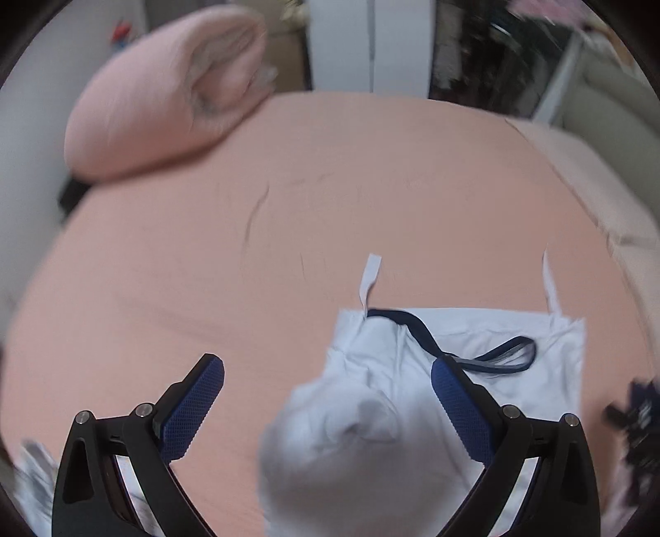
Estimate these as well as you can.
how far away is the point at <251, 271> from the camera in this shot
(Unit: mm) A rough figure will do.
approximately 315 mm

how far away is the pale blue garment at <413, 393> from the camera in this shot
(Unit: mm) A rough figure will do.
approximately 212 mm

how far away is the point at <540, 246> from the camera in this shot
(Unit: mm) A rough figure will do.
approximately 319 mm

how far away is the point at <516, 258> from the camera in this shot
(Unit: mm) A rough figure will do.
approximately 307 mm

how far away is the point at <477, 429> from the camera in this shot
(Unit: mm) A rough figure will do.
approximately 66 mm

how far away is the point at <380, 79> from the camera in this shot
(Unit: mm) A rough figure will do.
approximately 1387 mm

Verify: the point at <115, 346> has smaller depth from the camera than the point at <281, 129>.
yes

